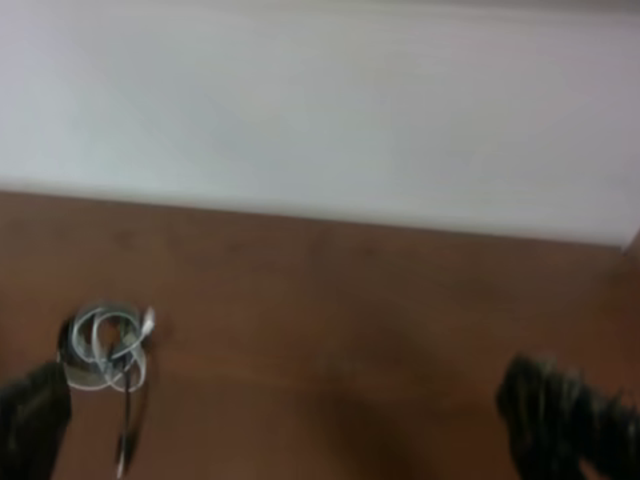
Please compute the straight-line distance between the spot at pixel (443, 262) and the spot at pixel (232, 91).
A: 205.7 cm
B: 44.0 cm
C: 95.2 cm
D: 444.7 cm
B
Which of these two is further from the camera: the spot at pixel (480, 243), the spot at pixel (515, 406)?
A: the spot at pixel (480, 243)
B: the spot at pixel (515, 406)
A
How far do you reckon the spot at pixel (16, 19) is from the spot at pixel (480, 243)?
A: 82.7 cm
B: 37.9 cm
A
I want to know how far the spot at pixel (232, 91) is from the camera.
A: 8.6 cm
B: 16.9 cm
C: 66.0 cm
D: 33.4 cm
C
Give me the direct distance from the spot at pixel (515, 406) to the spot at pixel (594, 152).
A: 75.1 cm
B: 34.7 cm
A
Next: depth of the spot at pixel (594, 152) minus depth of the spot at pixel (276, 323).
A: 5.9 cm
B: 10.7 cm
B
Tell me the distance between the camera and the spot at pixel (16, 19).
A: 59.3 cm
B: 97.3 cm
A
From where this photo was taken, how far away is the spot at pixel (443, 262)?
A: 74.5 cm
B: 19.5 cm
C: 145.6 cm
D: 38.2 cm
A
